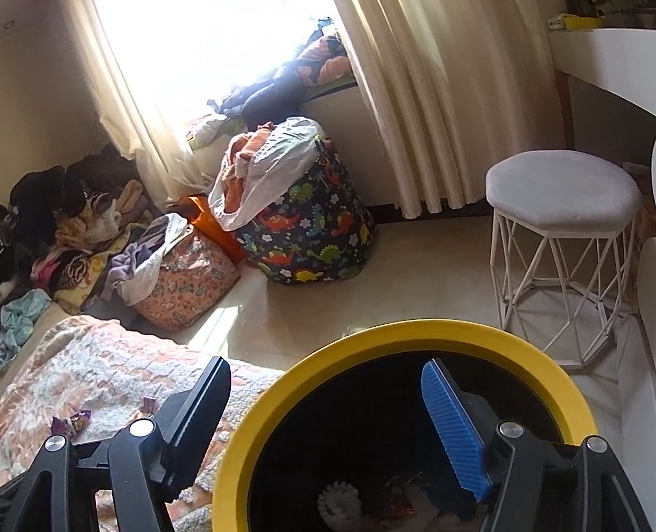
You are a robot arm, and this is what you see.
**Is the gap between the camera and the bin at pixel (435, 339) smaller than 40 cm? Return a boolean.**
true

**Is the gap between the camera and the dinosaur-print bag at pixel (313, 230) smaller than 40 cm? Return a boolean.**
false

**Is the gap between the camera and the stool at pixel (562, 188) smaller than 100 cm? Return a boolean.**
true

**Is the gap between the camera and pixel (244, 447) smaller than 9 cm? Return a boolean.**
false

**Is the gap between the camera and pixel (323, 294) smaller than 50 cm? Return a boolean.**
false

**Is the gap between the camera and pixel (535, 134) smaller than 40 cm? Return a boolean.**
false

